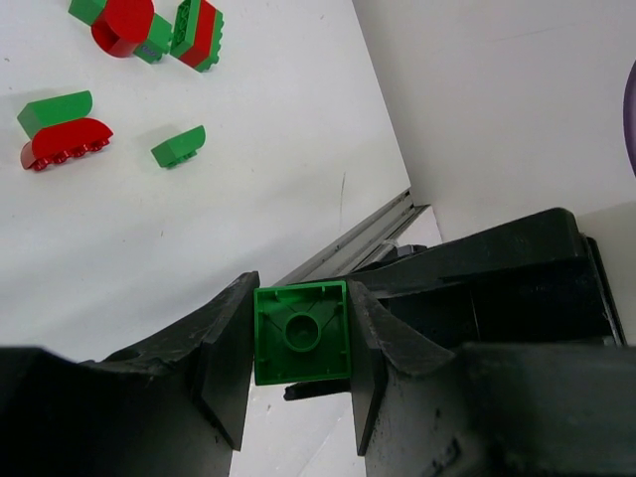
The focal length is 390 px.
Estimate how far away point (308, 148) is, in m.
0.564
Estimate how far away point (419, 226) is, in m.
0.781
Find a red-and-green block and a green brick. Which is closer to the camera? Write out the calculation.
Red-and-green block: pixel (197, 34), depth ≈ 40.1 cm
Green brick: pixel (301, 325), depth ≈ 13.6 cm
Depths: 13.6 < 40.1
Closer: green brick
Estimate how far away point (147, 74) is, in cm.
38.8
